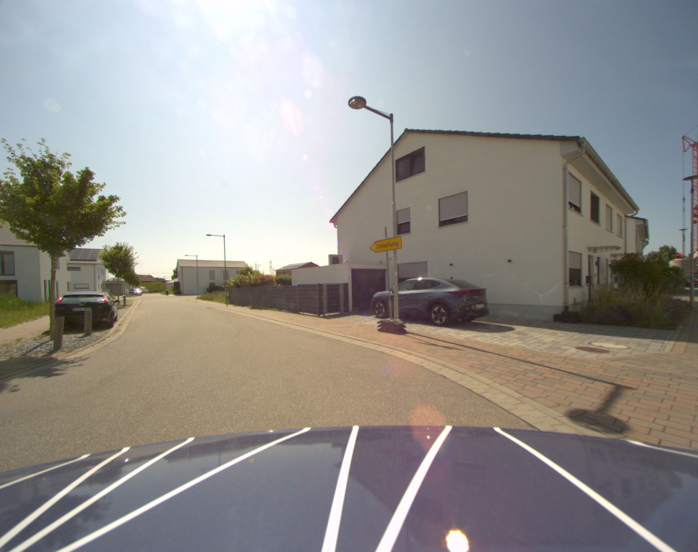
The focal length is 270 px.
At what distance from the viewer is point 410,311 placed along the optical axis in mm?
9581

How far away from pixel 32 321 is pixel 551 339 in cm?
2273

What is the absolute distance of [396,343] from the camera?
7032 mm

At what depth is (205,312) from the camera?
61.0ft

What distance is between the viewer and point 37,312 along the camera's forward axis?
61.7 feet

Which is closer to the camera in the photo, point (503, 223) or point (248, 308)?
point (503, 223)

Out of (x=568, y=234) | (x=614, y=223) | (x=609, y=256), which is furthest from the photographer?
(x=614, y=223)

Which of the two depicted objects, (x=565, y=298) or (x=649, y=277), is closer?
(x=565, y=298)

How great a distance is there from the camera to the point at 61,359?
7006 mm

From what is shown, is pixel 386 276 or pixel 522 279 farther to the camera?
pixel 386 276

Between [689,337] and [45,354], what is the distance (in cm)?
1677

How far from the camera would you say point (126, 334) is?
10.6 m

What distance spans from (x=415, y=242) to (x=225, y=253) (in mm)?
19526

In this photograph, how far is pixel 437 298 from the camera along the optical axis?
8.66 meters

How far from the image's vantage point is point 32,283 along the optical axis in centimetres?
2842

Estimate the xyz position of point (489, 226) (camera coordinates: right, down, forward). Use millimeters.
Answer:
(5637, -1955, 10953)

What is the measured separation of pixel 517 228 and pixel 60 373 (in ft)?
44.8

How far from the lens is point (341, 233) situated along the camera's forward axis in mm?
18808

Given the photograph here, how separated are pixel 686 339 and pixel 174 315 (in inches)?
861

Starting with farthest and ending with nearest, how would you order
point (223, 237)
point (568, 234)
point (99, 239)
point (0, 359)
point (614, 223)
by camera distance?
point (223, 237)
point (614, 223)
point (568, 234)
point (99, 239)
point (0, 359)

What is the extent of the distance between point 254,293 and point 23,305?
54.0ft

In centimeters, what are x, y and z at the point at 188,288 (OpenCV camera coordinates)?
(-3421, 278, 5946)

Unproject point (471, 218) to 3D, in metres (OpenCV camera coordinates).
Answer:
(5.17, -2.37, 11.53)
